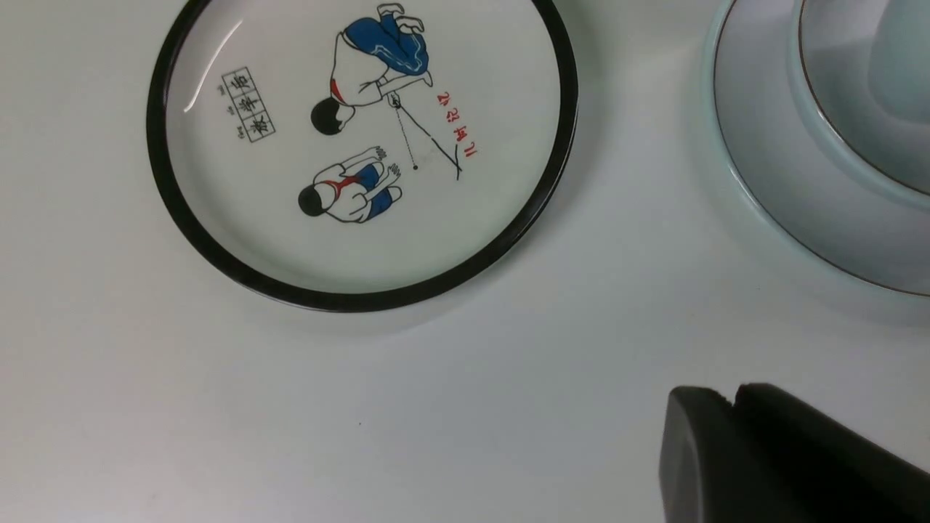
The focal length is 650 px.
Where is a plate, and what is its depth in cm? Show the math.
Location: (363, 120)
Edges: (150, 155), (567, 155)
Span in the image = 567 - 150 = 417 px
Actual span: about 18.0 cm
Depth = focal length * actual span / span in the image = 650 * 18.0 / 417 = 28.1 cm
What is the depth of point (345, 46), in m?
0.309
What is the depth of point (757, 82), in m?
0.289
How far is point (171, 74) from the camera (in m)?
0.294
